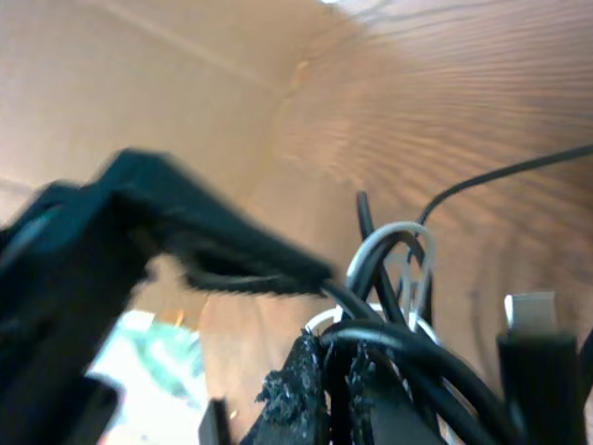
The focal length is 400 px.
How far does point <42, 171> lie from the point of view of this shot? No need to be exact. -> 83 centimetres
How far does point <54, 263> lie from the point of view of this shot? No need to be exact. -> 12 centimetres
How far does point <515, 104> lie from the point of view of this shot? No need to be exact. -> 28 centimetres
